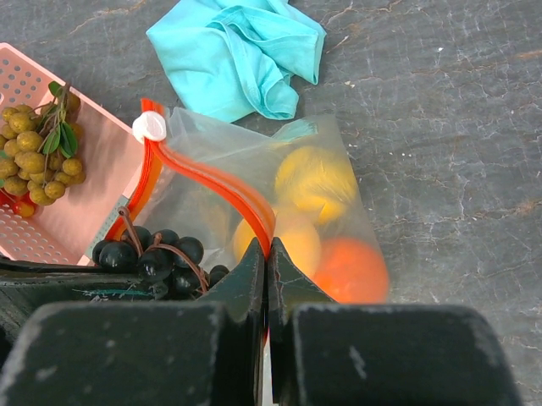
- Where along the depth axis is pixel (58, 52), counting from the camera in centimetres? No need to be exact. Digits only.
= 51
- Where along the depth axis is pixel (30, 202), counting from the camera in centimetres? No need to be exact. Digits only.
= 47
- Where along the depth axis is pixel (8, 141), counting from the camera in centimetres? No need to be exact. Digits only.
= 42
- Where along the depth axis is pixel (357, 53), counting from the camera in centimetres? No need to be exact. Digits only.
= 40
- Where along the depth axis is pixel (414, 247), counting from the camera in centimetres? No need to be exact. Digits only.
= 36
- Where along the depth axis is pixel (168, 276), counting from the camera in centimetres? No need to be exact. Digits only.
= 19
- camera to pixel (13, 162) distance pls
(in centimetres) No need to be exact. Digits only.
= 41
